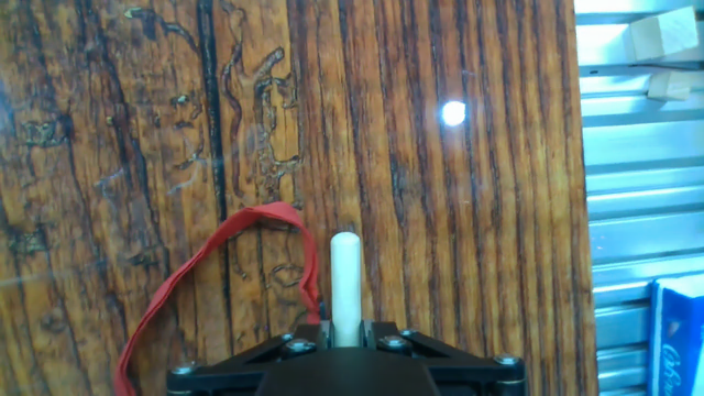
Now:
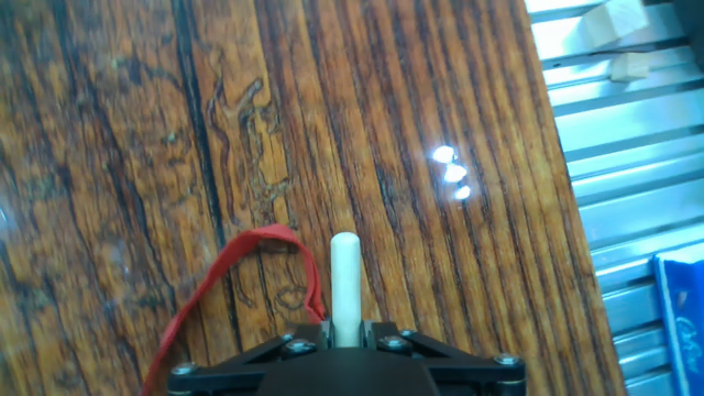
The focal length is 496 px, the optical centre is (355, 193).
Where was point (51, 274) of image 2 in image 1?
[44, 221]
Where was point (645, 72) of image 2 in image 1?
[685, 94]
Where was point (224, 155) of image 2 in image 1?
[235, 125]
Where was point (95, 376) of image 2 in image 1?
[81, 325]
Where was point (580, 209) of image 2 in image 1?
[590, 225]
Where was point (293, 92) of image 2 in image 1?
[314, 68]
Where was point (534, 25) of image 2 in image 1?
[578, 27]
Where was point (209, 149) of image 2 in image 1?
[220, 116]
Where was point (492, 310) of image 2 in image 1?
[483, 313]
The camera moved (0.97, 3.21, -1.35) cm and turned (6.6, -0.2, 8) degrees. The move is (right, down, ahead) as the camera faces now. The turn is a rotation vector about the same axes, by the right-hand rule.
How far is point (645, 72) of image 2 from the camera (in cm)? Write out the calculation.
Match in image 1: (685, 94)
Lens distortion: small
Without the rotation = (685, 94) rotated by (-6.6, 0.2, -8) degrees = (668, 108)
Parallax in y = 108 - 72 = 36 px
Pixels from centre = 108 - 193 = -85 px
Depth = (focal length * move down - pixels from centre * move ahead) / parallax = (496 * 3.21 - (-85) * (-1.35)) / 36 = (1592.16 - 114.75) / 36 = 1477.41 / 36 = 41.0 cm
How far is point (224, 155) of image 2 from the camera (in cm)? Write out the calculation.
Match in image 1: (235, 125)
Lens distortion: small
Without the rotation = (235, 125) rotated by (-6.6, 0.2, -8) degrees = (233, 199)
Parallax in y = 199 - 155 = 44 px
Pixels from centre = 199 - 193 = 6 px
Depth = (focal length * move down - pixels from centre * move ahead) / parallax = (496 * 3.21 - 6 * (-1.35)) / 44 = (1592.16 - (-8.1)) / 44 = 1600.26 / 44 = 36.4 cm
